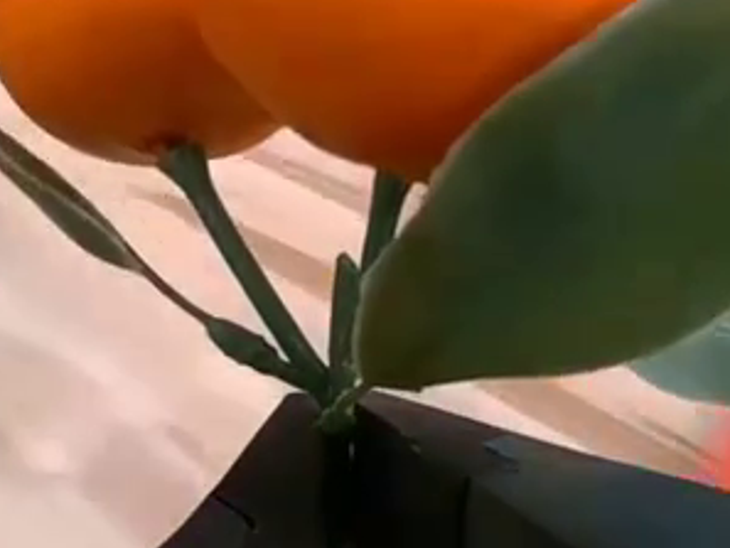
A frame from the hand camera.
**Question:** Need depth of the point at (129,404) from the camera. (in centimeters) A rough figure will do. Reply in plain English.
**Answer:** 36 cm from the camera.

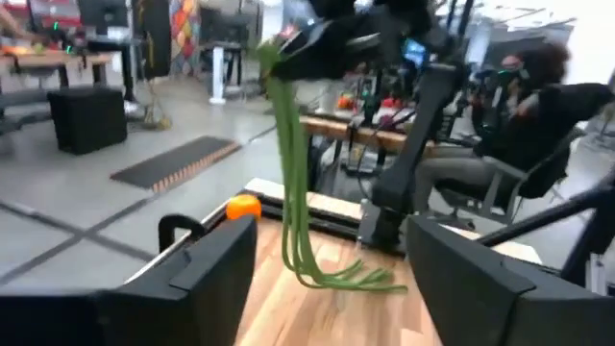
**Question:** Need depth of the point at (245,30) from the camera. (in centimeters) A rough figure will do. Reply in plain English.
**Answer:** 549 cm from the camera.

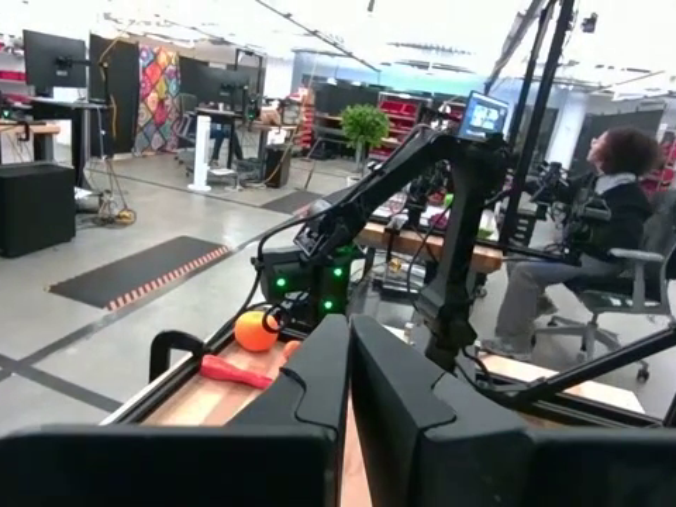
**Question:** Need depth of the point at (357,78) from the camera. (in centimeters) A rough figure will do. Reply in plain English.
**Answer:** 557 cm from the camera.

